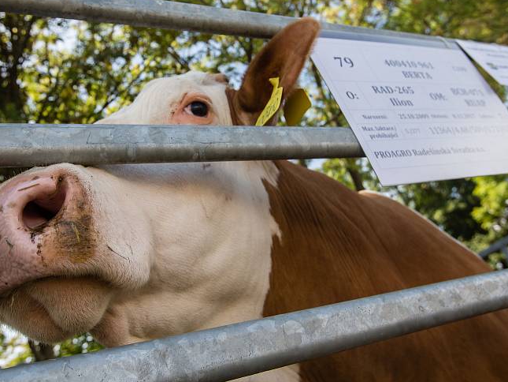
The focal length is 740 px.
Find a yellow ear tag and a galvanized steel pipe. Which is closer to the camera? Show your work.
Yellow ear tag: pixel (271, 103), depth ≈ 105.4 cm
Galvanized steel pipe: pixel (143, 142), depth ≈ 77.4 cm
Depths: 77.4 < 105.4
Closer to the camera: galvanized steel pipe
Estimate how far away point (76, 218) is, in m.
0.804
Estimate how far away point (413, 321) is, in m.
0.771
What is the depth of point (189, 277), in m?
0.997
